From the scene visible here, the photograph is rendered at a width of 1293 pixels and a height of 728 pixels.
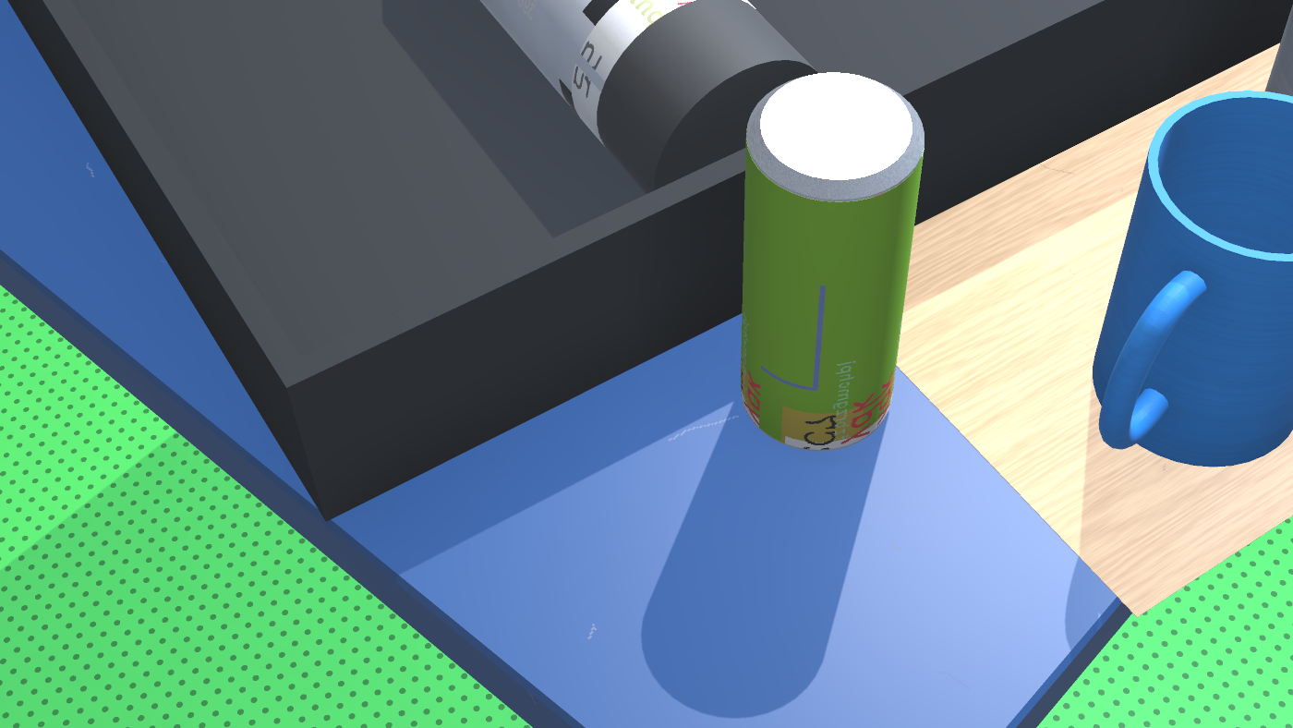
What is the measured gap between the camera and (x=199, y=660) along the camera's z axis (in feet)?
4.847

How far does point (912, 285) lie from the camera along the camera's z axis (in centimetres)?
68.9

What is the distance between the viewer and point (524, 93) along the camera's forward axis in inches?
29.62

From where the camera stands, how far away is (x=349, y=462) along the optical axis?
2.019 feet

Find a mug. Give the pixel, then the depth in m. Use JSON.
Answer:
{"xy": [1205, 289], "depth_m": 0.571}

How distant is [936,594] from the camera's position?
0.608 meters

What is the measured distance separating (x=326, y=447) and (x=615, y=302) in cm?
10.9

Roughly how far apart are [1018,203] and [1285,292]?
16.3cm

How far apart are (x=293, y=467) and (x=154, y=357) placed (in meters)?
0.076

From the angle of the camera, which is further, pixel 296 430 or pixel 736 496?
pixel 736 496

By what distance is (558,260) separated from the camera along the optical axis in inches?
23.70

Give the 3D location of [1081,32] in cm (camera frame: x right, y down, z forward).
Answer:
(15.8, -12.0, 67.8)

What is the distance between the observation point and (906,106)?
0.557 metres

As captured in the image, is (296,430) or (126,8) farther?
(126,8)

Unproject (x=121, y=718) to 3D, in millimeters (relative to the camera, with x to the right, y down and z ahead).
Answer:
(-408, 275, 1448)

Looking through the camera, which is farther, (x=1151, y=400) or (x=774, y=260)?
(x=1151, y=400)

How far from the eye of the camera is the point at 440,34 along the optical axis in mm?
775

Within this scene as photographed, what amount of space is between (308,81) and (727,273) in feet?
0.693
